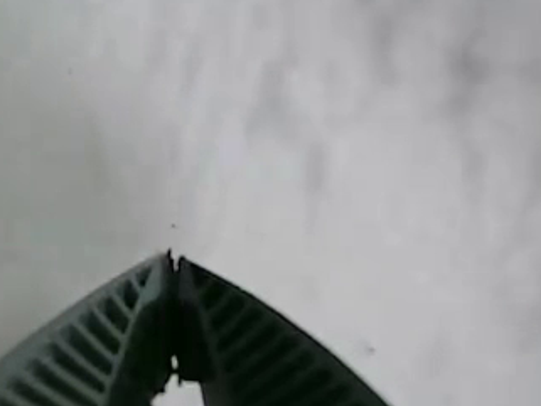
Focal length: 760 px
What's the 3D distance pixel (526, 310) to pixel (391, 16)?
A. 1.3 cm
B. 2.3 cm
C. 6.7 cm
D. 3.9 cm
=> C
In this picture, how far from the camera is pixel (391, 16)?
A. 11.4 cm
B. 16.3 cm
=> B
Work out how far pixel (149, 24) is from the camera's viewpoint.
A. 16.8 cm
B. 8.6 cm
=> A
distance camera pixel (526, 310)
A. 16.2 cm
B. 31.4 cm
=> A
Estimate the depth separation of pixel (53, 246) relative to pixel (314, 398).
A. 10.1 cm
B. 7.1 cm
=> B
dist pixel (53, 246) to pixel (314, 398)?
A. 5.0 cm
B. 9.1 cm
C. 16.6 cm
=> B
Pixel (459, 61) is how far from the camera?
A. 35.5 cm
B. 24.0 cm
C. 16.2 cm
D. 10.9 cm
=> C
